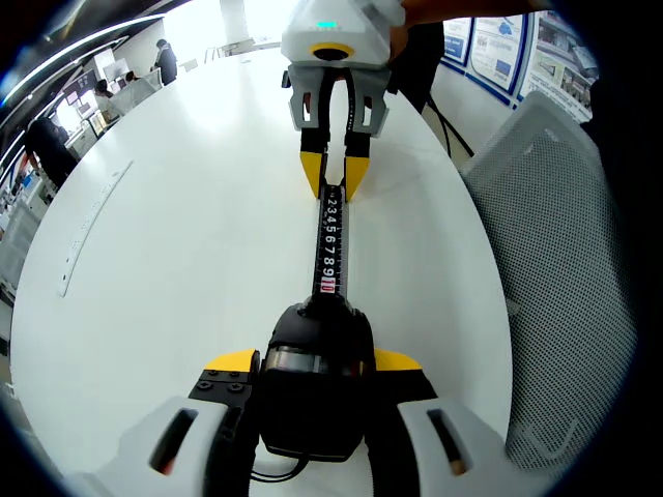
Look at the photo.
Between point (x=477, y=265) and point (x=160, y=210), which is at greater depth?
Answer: point (x=160, y=210)
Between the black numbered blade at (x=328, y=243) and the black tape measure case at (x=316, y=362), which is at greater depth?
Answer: the black numbered blade
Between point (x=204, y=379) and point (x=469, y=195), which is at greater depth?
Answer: point (x=469, y=195)
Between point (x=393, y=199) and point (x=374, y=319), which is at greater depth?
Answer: point (x=393, y=199)
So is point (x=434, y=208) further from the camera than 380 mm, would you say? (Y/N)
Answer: N
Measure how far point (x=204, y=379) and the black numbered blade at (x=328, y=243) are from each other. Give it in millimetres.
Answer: 131 mm
